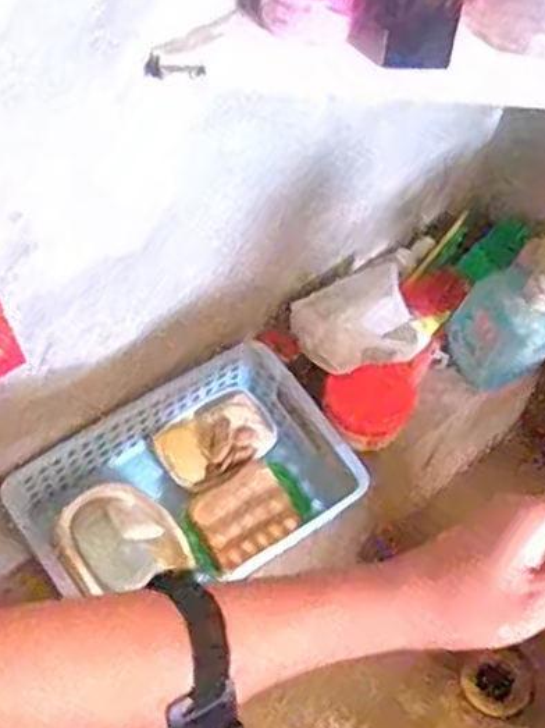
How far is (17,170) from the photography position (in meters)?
0.536

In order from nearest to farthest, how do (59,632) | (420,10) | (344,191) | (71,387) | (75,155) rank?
(59,632) → (420,10) → (75,155) → (71,387) → (344,191)

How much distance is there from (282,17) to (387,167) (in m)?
0.297

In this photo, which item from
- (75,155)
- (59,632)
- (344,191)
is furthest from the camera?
(344,191)

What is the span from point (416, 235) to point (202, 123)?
389 mm

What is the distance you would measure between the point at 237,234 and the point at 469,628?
15.08 inches

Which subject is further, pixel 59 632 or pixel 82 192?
pixel 82 192

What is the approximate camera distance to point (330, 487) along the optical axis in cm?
84.5

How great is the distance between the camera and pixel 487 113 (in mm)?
867

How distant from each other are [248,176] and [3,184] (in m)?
0.211

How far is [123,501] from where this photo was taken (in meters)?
0.785

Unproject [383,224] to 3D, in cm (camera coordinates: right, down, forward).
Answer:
(10.6, -13.3, 90.2)

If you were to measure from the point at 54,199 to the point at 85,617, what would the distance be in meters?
0.271

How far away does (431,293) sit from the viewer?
94.8 cm

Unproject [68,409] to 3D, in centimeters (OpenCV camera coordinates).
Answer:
(-16.5, 3.7, 74.2)

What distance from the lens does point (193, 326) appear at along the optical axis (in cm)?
78.8

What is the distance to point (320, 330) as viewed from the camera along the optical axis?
0.809 m

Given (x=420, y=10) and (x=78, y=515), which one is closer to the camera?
(x=420, y=10)

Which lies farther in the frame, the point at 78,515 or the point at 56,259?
the point at 78,515

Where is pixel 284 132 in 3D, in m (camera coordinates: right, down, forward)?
(0.008, -0.167, 0.684)

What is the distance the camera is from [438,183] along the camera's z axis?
35.95 inches

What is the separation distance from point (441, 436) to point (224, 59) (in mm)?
485

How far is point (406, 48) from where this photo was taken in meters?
0.516
